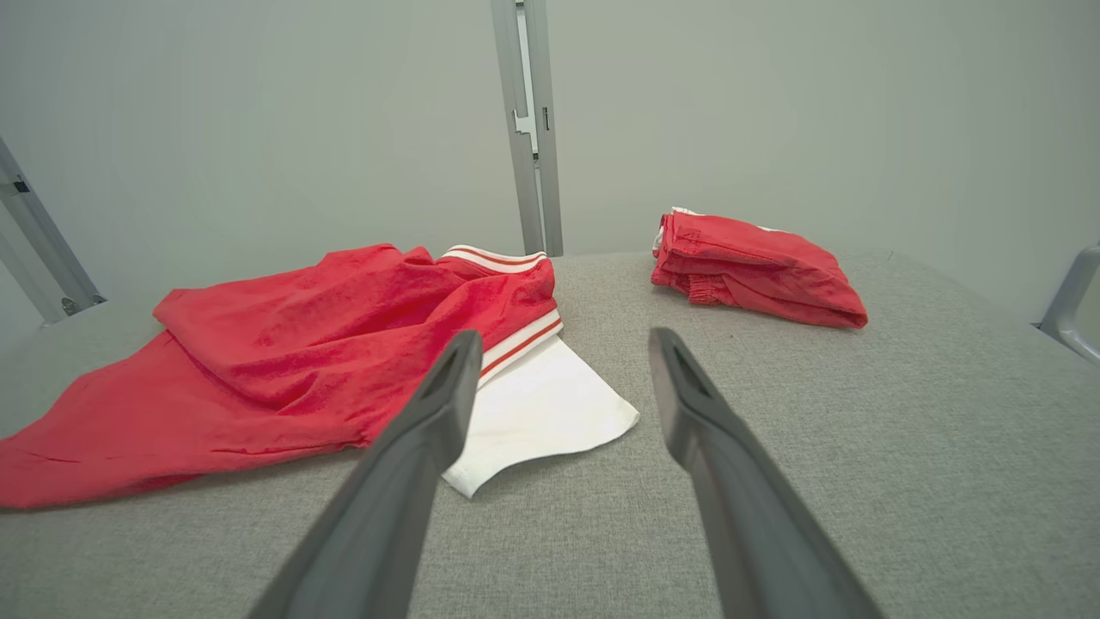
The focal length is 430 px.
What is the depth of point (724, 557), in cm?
6.4
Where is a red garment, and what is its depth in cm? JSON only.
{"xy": [284, 366], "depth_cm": 28.7}
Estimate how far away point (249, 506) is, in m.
0.233
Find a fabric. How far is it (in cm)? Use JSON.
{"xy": [552, 411], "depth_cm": 26.4}
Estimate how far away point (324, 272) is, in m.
0.414
